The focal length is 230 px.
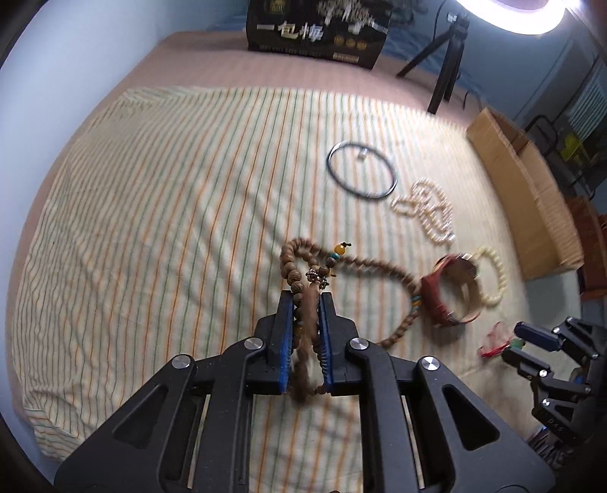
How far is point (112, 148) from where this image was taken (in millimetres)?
178

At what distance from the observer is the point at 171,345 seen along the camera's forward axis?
0.412 feet

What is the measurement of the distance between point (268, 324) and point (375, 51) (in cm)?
44.1

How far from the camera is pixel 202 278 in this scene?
147 millimetres

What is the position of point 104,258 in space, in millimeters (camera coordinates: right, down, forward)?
(-160, 15, 137)

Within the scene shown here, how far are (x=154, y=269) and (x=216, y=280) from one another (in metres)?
0.050

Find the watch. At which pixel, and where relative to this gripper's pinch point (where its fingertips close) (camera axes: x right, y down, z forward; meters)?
[453,292], offset (0.131, 0.012, 0.040)

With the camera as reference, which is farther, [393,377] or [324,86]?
[324,86]

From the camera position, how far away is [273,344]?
0.082 m

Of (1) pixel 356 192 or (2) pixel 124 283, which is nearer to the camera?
(2) pixel 124 283

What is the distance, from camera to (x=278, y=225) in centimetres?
17.2

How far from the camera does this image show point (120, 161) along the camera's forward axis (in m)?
0.173

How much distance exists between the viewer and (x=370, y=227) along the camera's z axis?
7.23 inches

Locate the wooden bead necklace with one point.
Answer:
[383,266]

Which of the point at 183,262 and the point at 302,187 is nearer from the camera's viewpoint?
the point at 183,262

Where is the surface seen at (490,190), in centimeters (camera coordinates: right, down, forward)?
(25.5, -6.6, 23.9)

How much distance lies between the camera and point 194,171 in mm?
180

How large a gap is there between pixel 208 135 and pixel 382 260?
0.195m

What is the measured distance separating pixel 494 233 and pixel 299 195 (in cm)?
23.2
